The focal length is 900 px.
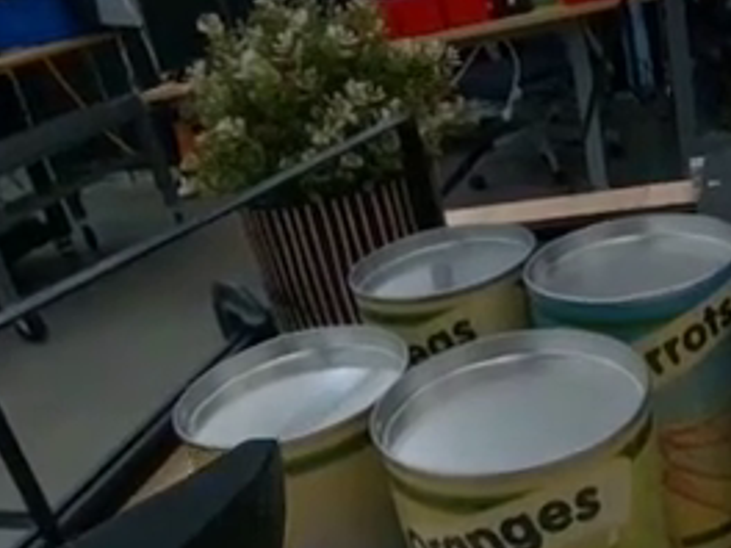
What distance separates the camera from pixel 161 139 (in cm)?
389.9

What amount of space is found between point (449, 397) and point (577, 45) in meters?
3.086

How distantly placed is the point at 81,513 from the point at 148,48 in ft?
12.094

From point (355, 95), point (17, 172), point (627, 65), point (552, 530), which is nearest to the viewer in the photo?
point (552, 530)

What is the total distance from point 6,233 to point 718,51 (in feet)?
12.155

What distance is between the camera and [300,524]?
22.9 cm

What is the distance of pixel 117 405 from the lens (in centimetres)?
272.2

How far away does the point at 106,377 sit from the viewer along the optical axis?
2957 mm

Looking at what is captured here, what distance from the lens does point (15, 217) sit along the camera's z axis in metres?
3.671

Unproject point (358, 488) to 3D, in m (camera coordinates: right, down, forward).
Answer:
(-0.001, 0.055, 0.228)

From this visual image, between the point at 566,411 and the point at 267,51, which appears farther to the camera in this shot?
the point at 267,51

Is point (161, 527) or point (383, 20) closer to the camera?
point (161, 527)

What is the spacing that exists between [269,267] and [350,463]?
382 millimetres

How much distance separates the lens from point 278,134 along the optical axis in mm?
545

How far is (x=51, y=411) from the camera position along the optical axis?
281.2 centimetres

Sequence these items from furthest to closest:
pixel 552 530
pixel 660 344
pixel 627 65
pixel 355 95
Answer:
1. pixel 627 65
2. pixel 355 95
3. pixel 660 344
4. pixel 552 530

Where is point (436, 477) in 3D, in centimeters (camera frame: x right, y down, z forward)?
(1.6, 4.4, 19.1)

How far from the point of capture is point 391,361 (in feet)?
0.827

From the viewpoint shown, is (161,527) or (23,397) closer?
(161,527)

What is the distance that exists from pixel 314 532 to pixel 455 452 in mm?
53

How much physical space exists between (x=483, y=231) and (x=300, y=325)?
0.943 feet

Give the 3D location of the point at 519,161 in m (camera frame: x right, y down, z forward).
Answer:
(0.621, -0.446, 3.584)

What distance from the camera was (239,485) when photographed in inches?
3.57
